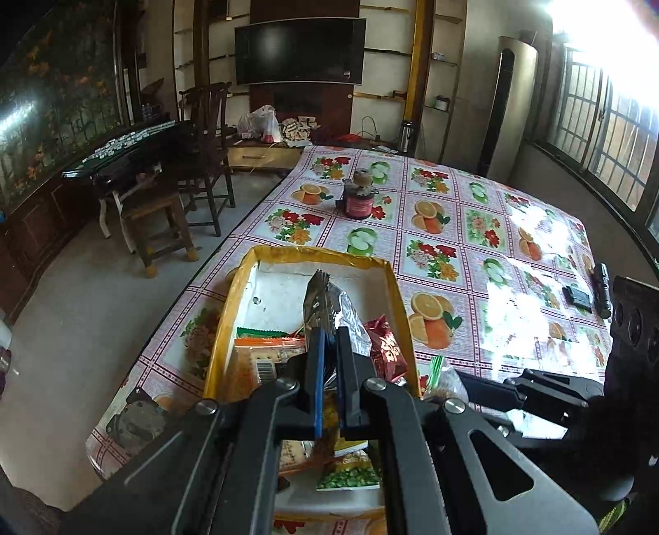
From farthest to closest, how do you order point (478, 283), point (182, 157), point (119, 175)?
point (182, 157)
point (119, 175)
point (478, 283)

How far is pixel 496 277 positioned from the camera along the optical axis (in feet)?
1.176

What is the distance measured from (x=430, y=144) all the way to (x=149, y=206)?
2213 mm

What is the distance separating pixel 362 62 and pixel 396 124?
670 millimetres

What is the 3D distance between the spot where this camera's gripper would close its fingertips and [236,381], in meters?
0.128

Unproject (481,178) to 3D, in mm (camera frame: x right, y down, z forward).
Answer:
(404, -244, 543)

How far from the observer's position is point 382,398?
0.232 feet

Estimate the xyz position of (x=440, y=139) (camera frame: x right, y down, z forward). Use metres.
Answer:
(1.012, -1.182, 1.883)

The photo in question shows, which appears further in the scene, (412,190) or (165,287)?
(165,287)

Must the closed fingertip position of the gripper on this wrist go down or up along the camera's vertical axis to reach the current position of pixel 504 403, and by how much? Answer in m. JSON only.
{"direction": "down", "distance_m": 0.048}

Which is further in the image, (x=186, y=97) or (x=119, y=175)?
(x=186, y=97)

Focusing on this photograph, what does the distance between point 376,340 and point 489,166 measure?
83.63 inches

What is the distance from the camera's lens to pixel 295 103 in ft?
6.701

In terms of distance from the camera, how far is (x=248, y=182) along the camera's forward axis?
2051 mm

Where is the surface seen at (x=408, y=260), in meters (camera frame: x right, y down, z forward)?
(0.126, -0.017, 0.378)

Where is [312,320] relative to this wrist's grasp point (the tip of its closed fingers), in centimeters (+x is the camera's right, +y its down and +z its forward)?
(-0.8, -0.8, 0.5)

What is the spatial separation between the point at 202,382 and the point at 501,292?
1.419 feet

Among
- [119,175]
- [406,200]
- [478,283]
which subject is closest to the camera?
[478,283]

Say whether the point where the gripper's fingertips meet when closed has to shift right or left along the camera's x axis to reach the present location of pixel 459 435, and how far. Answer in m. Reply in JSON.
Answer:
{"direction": "right", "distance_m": 0.035}

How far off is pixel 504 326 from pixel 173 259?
163.5cm

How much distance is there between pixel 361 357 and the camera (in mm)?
95

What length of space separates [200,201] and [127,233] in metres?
0.690

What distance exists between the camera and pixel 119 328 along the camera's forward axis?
3.273ft

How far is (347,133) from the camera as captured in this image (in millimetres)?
2162

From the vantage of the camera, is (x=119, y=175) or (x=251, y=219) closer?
(x=251, y=219)

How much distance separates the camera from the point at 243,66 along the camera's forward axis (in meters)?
1.722

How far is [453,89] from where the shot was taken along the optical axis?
1.531 meters
